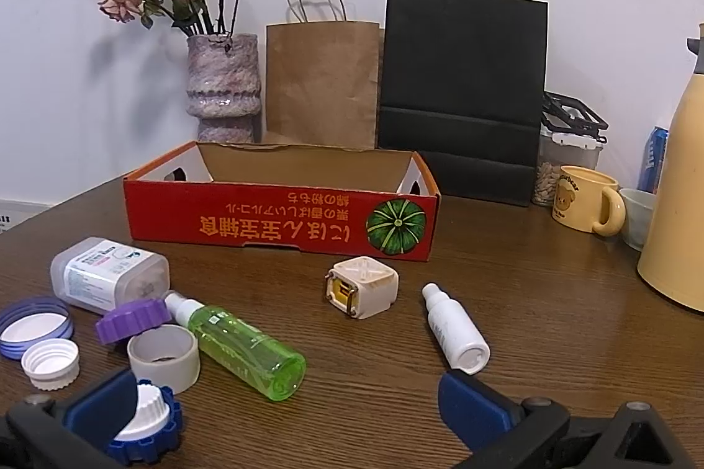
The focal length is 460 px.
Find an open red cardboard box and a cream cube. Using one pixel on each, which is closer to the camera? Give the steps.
Open red cardboard box: at (282, 222), depth: about 46.2 cm
Cream cube: at (361, 287), depth: about 34.7 cm
Depths: 34.7 < 46.2
Closer to the camera: cream cube
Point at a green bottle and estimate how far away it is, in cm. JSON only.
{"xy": [248, 352], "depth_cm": 27.5}
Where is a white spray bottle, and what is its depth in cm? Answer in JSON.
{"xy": [454, 327], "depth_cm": 30.1}
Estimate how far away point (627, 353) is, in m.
0.31
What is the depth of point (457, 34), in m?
0.60
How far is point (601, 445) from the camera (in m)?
0.07
